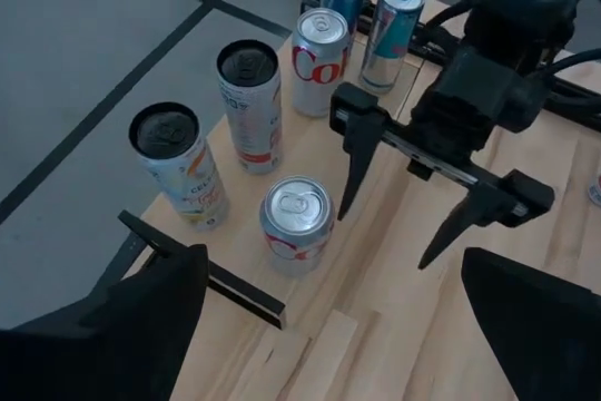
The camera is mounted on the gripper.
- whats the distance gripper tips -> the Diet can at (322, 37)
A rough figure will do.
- 334 mm
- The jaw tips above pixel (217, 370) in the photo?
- yes
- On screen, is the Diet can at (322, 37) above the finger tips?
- yes
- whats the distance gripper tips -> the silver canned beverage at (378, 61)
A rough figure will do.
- 420 mm
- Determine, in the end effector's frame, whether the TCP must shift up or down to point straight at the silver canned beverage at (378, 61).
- up
